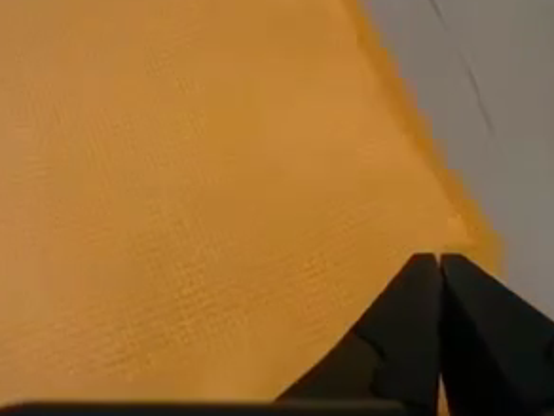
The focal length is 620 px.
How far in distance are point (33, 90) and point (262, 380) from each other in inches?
3.69

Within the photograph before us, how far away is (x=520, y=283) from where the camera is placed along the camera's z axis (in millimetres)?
142

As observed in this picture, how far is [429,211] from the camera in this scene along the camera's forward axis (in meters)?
0.15

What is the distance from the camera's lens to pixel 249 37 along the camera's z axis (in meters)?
0.17

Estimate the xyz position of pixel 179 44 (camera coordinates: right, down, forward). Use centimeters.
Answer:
(-2.6, -4.4, 17.3)

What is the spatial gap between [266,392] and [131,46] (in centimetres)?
9.8

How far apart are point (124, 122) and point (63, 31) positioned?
34 mm

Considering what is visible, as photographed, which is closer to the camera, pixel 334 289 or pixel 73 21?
pixel 334 289

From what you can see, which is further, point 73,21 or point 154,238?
point 73,21

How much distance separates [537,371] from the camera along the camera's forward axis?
0.06 m

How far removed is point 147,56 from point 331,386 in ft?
0.43

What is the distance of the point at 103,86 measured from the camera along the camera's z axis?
0.17 metres

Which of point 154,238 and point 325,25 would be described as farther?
point 325,25

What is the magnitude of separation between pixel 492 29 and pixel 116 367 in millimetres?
138

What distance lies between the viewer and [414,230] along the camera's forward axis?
14.8 cm

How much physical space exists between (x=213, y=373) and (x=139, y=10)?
0.10 m

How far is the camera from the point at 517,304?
7.9 centimetres

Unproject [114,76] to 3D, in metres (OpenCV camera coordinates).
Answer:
(-0.041, -0.034, 0.168)

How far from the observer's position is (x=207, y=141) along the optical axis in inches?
6.31

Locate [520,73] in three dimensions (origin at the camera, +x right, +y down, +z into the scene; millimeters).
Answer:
(72, -40, 171)

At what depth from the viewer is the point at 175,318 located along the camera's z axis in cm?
14.1
